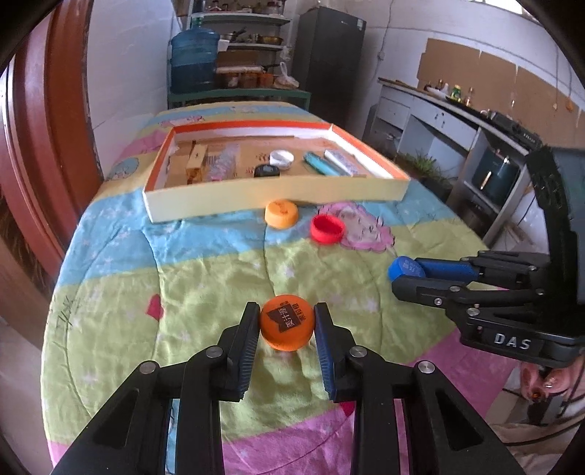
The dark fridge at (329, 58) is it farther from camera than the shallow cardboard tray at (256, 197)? Yes.
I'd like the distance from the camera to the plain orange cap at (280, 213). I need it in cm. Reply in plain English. The depth is 19.1 cm.
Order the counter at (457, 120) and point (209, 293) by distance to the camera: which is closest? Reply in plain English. Point (209, 293) is closer to the camera.
